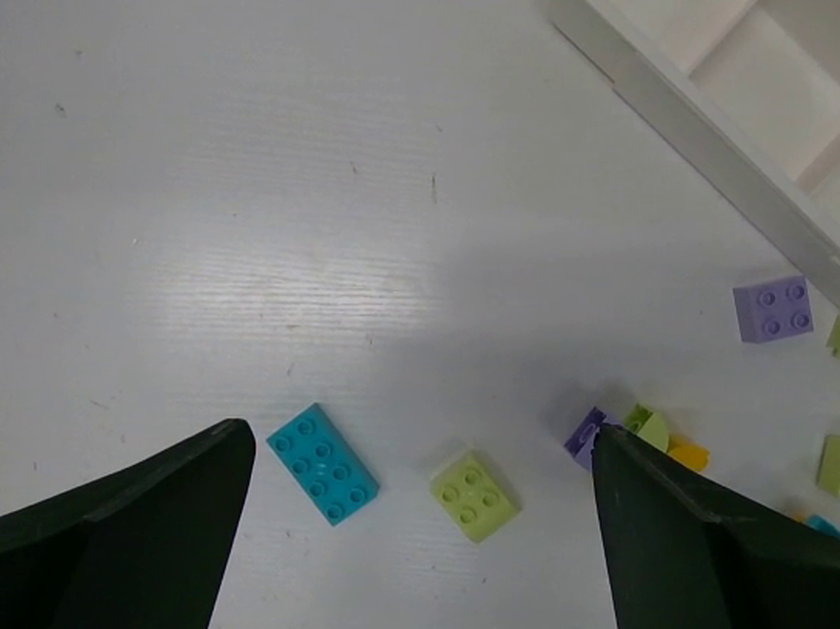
> If the hand keeps moving straight where it points, how far until the fingertips are level with the lime brick at column 465, row 490? Roughly is fine. Reply in plain English.
Looks like 8cm.
> The lime brick at column 465, row 490, left or right of the fingertips, and how much? Roughly is fine. Reply in plain English.
2cm right to line up with the lime brick at column 465, row 490.
> Does the purple lego at column 772, row 309 appear on the left or right relative to the tool tip? Reply in plain English.
The purple lego at column 772, row 309? right.
> Determine the axial distance between the fingertips and the purple lego at column 772, row 309. Roughly is fine. Reply in plain English.
Approx. 15cm.
